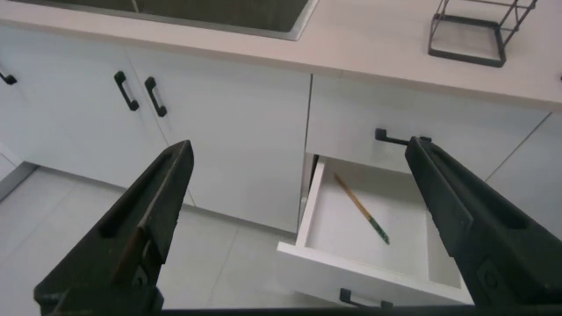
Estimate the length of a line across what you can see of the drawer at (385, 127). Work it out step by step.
True size ≈ 37.4 cm
Edges: (310, 115), (515, 148)
Size in the image = √((515 - 310)² + (148 - 115)²) = 208 px
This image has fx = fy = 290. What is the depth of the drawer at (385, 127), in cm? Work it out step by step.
Distance from the camera = focal length · true size / size in the image = 290 · 37.4 / 208 = 52.1 cm
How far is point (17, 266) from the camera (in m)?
1.04
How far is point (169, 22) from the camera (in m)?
0.57
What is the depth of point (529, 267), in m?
0.07
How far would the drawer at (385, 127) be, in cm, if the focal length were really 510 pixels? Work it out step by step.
Distance from the camera = focal length · true size / size in the image = 510 · 37.4 / 208 = 91.7 cm
